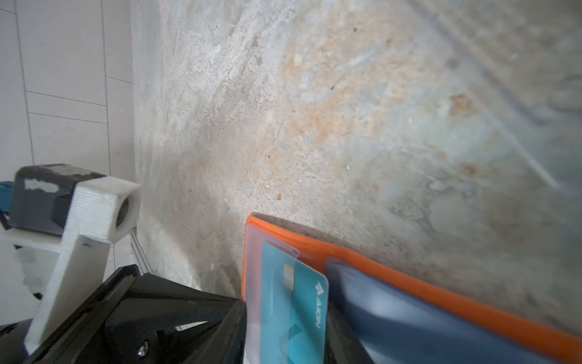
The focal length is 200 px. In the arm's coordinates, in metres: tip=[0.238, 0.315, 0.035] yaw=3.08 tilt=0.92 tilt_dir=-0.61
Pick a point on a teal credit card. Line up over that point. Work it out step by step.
Teal credit card: at (292, 309)
Spot straight below the gripper: (293, 304)
Error right in the image ≈ -0.001 m
Error up in the image ≈ -0.003 m
Image right, in the arm's axes = (cos(yaw), sin(yaw)) = (cos(3.08), sin(3.08)) = (-0.998, 0.062)
Image up, in the arm's axes = (-sin(yaw), cos(yaw)) = (-0.062, -0.998)
Move = error right × image right + error up × image up = -0.001 × (-0.998, 0.062) + (-0.003) × (-0.062, -0.998) = (0.001, 0.003) m
Goal = tip + move = (0.238, 0.315) + (0.001, 0.003) = (0.239, 0.318) m
Length of the move = √(0.001² + 0.003²) = 0.003 m
Lined up to begin with (within 0.02 m)? 0.003 < 0.02, so yes
